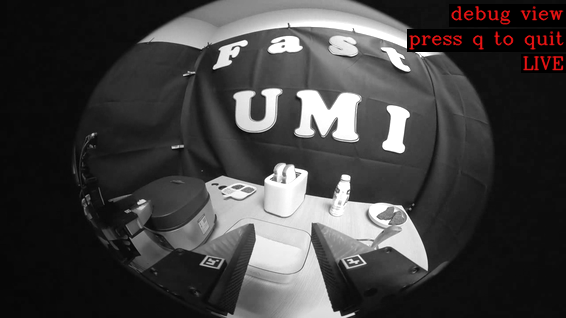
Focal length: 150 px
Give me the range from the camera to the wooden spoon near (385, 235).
16.7 cm

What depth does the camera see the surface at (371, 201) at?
71.1 cm

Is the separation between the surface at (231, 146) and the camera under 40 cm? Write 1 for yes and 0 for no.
0

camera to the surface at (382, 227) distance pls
40.8 cm

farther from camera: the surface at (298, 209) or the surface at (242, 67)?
The surface at (242, 67)

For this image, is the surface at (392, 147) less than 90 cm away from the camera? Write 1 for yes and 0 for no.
1

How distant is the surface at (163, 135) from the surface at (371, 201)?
153.9 cm

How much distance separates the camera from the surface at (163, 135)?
77.5 cm

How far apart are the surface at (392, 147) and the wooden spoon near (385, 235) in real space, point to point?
67.0 cm

